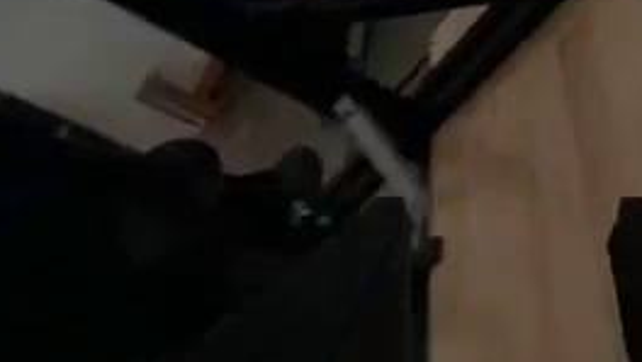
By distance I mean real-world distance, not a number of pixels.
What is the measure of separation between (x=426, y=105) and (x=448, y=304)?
0.818 ft

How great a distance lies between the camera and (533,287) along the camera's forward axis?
57.6 centimetres

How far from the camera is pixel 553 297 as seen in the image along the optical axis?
55.1 cm

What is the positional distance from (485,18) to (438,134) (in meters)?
0.133

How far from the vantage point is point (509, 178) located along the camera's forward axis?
66.7 centimetres

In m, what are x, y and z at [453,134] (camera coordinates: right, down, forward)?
(0.137, -0.047, 0.803)

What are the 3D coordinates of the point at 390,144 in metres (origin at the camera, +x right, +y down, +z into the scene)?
(0.073, -0.038, 0.807)

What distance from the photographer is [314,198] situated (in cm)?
101.8

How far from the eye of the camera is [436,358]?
65.7cm

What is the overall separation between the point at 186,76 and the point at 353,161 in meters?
4.359

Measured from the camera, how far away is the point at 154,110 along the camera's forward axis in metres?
5.327

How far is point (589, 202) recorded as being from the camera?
0.554 meters

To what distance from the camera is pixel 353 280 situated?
0.079 m

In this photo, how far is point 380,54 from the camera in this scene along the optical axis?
360.1 centimetres

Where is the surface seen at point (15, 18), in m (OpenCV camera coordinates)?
(-1.862, -1.021, 5.133)

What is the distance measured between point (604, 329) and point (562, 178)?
14.3cm
